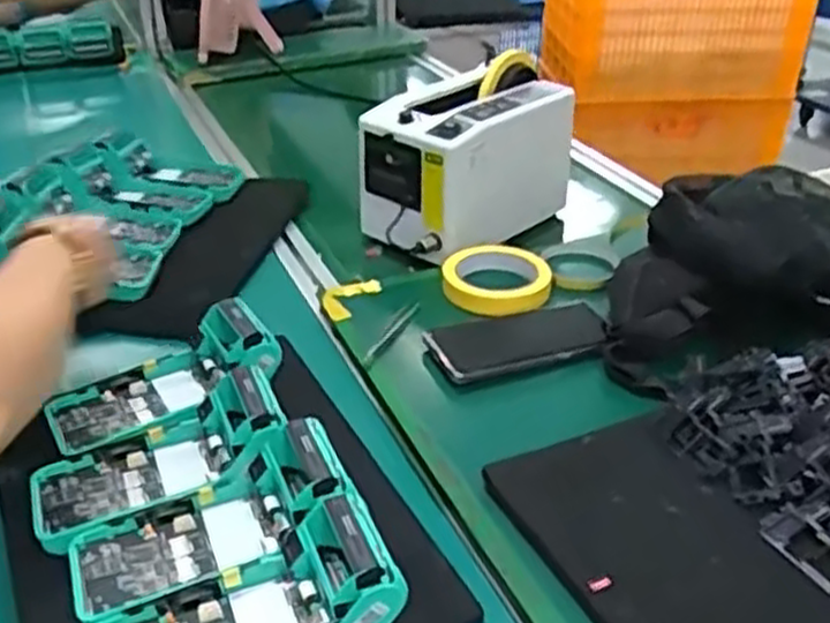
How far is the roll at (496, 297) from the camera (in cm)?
81.8
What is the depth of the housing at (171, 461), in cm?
58.8
